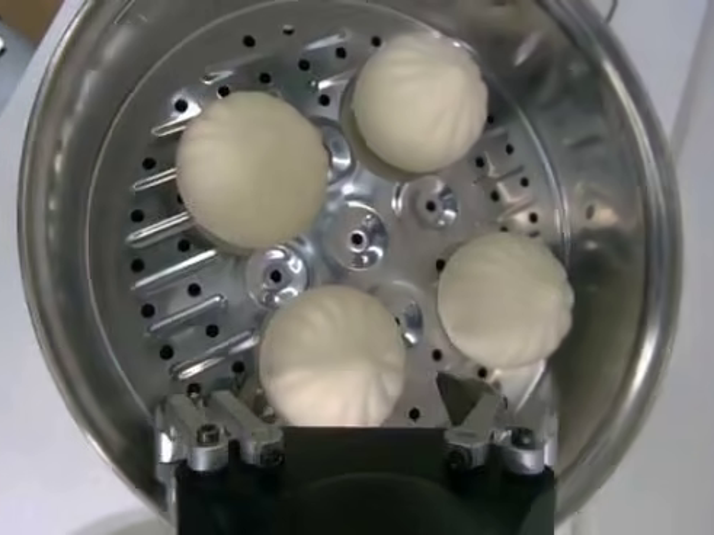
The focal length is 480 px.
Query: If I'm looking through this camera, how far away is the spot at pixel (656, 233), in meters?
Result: 0.242 meters
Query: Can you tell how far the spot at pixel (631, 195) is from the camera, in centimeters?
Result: 25.5 centimeters
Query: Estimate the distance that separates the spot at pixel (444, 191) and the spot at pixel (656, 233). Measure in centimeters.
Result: 11.1 centimeters
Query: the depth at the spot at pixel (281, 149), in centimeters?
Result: 22.3 centimeters
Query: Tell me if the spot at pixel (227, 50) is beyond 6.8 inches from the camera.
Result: yes
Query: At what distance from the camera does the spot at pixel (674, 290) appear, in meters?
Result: 0.237 meters
